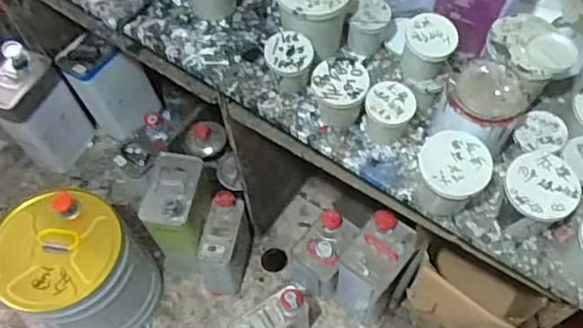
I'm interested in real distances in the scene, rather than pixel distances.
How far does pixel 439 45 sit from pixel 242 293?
87.9 cm

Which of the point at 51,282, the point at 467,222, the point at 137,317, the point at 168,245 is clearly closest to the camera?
the point at 467,222

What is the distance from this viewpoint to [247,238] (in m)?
1.407

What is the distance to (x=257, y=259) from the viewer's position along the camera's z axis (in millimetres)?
1399

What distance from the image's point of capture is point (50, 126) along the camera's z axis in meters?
1.416

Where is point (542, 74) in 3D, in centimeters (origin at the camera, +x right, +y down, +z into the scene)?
(33.0, -11.8, 69.8)

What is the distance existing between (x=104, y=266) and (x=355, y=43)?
25.98 inches

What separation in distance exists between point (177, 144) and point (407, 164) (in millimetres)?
727

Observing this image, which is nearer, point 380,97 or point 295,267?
point 380,97

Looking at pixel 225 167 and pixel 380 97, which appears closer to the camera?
pixel 380 97

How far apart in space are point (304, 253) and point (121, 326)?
467 mm

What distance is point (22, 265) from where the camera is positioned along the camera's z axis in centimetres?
109.6

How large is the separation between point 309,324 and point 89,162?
0.724 m

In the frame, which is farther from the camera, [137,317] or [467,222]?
[137,317]

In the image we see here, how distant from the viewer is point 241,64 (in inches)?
34.04

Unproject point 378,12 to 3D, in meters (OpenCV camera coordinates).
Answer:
(0.130, -0.224, 0.814)

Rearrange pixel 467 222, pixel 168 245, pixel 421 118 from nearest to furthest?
pixel 467 222 → pixel 421 118 → pixel 168 245

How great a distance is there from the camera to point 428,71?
2.494 feet

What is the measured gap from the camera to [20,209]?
44.41 inches

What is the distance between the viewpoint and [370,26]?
810mm

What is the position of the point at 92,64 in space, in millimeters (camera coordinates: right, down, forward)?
(-452, -227, 1342)

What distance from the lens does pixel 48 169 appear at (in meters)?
1.492

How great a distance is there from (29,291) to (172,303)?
355 mm
